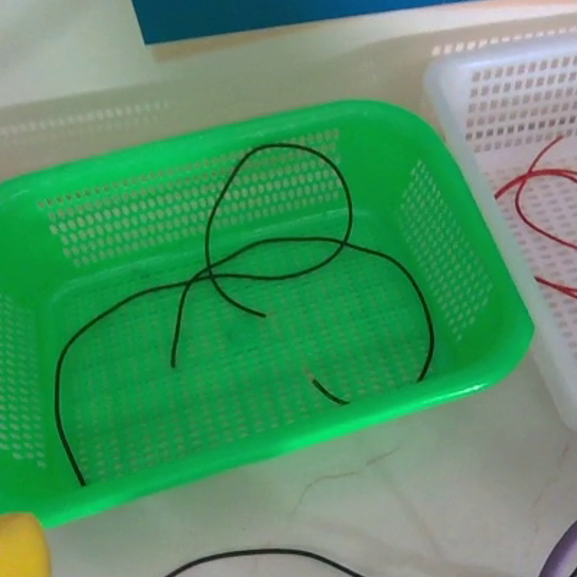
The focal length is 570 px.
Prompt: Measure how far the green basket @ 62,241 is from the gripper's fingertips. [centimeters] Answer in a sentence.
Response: The gap from the gripper tips to the green basket @ 62,241 is around 43.6 cm.

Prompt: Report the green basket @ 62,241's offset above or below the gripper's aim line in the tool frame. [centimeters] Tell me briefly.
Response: The gripper should go 6.1 cm down.

